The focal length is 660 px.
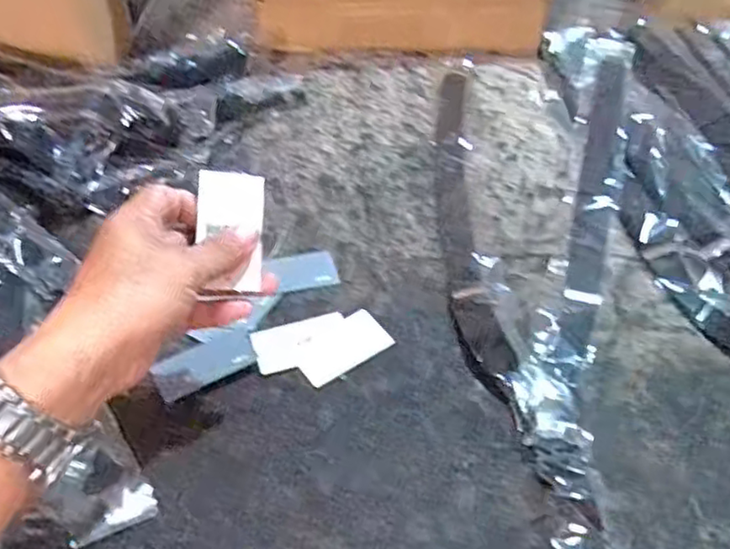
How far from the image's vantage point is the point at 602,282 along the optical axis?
0.542m

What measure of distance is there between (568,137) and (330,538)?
470 mm

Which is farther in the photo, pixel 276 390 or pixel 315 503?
pixel 276 390

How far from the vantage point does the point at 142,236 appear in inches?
13.83

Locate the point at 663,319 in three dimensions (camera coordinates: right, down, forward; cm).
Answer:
(23.7, 3.6, 52.0)

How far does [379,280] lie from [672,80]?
1.292 ft

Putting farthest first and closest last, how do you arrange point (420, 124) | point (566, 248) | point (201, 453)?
point (420, 124)
point (566, 248)
point (201, 453)

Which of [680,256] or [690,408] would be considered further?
[680,256]

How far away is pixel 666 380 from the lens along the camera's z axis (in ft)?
1.587

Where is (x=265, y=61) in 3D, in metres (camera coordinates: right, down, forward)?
(-0.113, -0.242, 0.747)

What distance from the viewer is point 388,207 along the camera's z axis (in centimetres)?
60.6

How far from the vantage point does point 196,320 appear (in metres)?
0.399

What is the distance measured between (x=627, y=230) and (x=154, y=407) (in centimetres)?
41.8

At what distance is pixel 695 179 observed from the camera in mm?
591

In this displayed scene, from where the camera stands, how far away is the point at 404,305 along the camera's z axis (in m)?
0.523

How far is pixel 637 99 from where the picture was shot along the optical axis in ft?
2.209

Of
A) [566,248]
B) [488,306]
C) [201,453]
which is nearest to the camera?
[201,453]

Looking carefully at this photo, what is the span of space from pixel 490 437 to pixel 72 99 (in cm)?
46.8

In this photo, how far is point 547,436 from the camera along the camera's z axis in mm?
438

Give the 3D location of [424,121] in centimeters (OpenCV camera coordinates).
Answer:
(6.3, -16.3, 70.0)

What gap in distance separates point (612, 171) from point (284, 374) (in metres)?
0.371

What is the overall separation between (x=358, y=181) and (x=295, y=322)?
18.4 cm

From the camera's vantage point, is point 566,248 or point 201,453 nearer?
point 201,453
